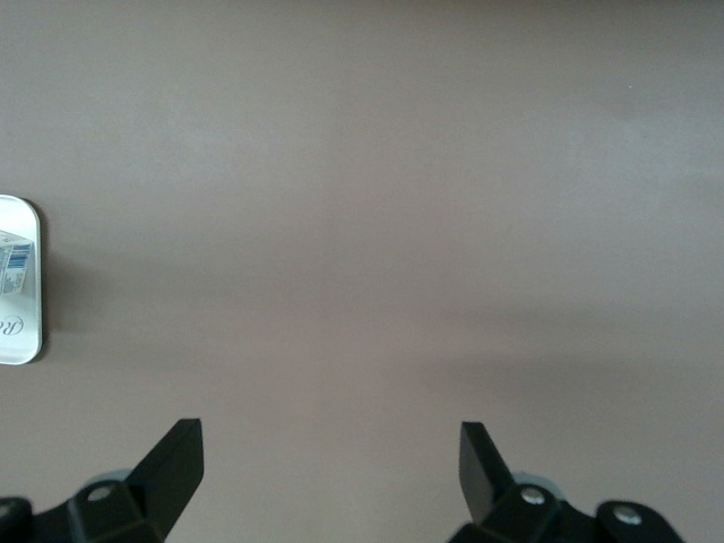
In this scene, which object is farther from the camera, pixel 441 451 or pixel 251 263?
pixel 441 451

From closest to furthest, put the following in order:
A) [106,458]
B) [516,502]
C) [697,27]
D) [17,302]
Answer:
1. [516,502]
2. [697,27]
3. [17,302]
4. [106,458]

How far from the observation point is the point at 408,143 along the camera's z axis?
53.4cm

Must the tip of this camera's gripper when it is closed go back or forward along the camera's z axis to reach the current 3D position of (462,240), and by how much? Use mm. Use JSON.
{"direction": "forward", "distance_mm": 389}

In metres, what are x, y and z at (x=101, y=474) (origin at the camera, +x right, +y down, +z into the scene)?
(-0.369, 0.282, 0.607)

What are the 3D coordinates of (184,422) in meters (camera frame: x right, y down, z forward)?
(-0.060, 0.050, 0.145)

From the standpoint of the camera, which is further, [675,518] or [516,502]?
[675,518]

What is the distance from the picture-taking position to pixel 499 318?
1.863 ft

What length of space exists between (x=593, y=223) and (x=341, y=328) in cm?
34.7

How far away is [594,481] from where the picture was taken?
0.60 metres

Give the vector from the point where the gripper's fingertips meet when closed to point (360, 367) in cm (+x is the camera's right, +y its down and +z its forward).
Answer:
(0.5, 6.4, 41.6)

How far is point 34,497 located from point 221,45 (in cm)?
66.3

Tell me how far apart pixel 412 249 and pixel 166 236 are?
0.31 metres

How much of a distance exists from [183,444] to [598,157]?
563mm

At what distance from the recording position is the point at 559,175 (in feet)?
1.77

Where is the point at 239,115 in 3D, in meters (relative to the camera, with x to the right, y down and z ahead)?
(-0.153, -0.191, 0.530)

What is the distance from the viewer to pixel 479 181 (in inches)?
21.29

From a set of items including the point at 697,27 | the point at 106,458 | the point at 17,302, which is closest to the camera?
the point at 697,27

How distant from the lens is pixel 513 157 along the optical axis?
1.758 ft

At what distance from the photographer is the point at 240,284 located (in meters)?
0.56

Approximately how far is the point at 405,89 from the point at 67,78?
1.343 feet

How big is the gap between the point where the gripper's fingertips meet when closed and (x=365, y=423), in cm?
45.2

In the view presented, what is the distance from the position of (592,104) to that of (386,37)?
261 millimetres

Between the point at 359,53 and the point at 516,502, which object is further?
the point at 359,53

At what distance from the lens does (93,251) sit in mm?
558

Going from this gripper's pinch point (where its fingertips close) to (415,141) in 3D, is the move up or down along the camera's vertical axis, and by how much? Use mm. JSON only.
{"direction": "up", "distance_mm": 220}

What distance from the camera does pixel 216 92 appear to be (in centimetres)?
52.6
